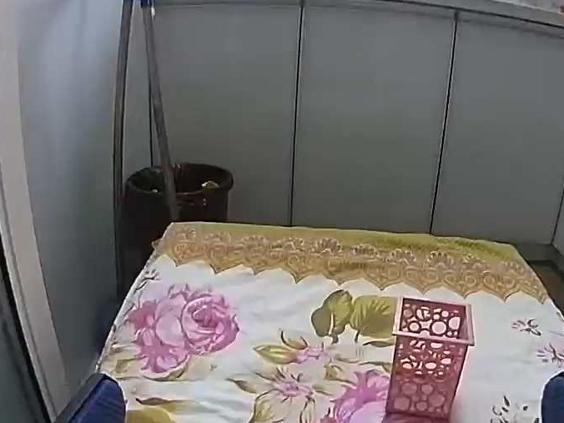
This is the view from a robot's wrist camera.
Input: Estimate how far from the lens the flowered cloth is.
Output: ~55cm.
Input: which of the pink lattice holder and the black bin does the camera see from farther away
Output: The black bin.
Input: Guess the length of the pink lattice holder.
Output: ~12cm.
